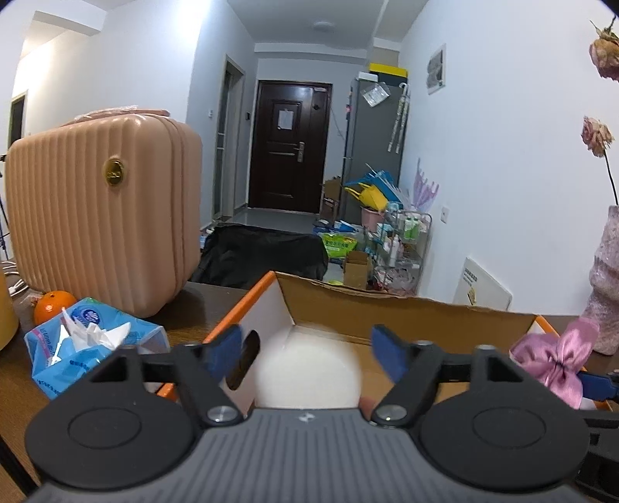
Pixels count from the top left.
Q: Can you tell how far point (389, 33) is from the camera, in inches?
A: 97.1 inches
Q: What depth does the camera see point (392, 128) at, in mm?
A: 2507 millimetres
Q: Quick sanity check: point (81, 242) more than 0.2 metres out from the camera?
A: yes
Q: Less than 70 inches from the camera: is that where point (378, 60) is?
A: no
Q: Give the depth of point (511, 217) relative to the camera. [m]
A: 0.913 metres
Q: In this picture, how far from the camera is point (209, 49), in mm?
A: 2169 millimetres
